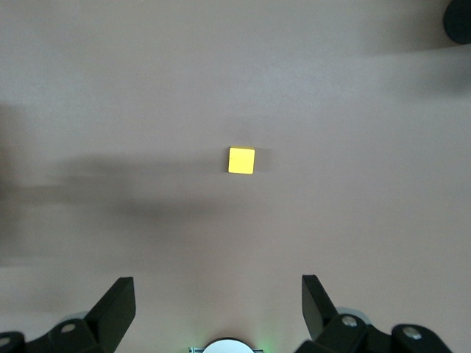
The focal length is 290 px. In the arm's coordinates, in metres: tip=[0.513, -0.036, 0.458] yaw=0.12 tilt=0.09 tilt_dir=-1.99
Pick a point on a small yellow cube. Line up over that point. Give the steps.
Small yellow cube: at (241, 156)
Going straight down, the gripper lands at: (239, 167)
Offset right in the picture ≈ 0.003 m
Offset up in the picture ≈ 0.022 m
Picture right, in the arm's axes = (cos(yaw), sin(yaw)) = (cos(0.12), sin(0.12)) = (0.993, 0.120)
Picture up, in the arm's axes = (-sin(yaw), cos(yaw)) = (-0.120, 0.993)
Move = offset right * picture right + offset up * picture up = 0.003 * (0.993, 0.120) + 0.022 * (-0.120, 0.993) = (0.000, 0.022) m
Goal = tip + move = (0.513, -0.036) + (0.000, 0.022) = (0.513, -0.014) m
Length of the move = sqrt(0.000^2 + 0.022^2) = 0.022 m
Lined up to begin with (within 0.02 m)? 0.022 >= 0.02, so no
